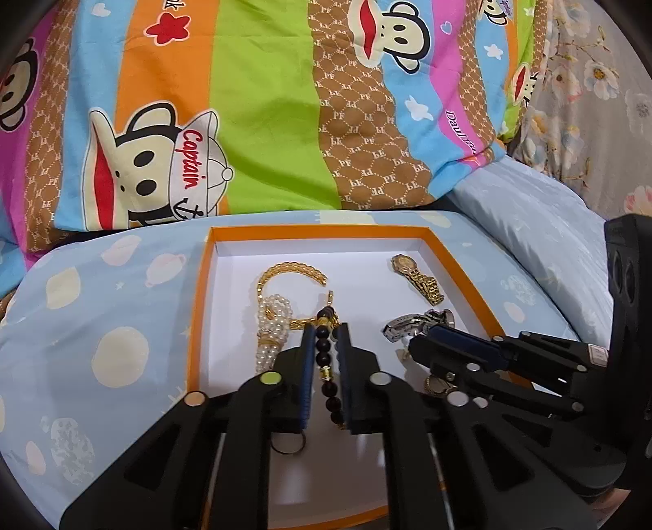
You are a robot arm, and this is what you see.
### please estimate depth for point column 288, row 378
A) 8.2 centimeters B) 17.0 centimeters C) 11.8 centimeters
A

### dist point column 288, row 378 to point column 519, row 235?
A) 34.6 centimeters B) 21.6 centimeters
A

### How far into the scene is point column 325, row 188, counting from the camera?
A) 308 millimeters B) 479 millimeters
A

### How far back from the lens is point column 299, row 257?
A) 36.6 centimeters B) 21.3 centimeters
B

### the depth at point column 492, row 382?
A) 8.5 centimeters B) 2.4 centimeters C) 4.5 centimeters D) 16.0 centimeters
A

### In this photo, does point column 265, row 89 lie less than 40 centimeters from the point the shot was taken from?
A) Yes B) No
A

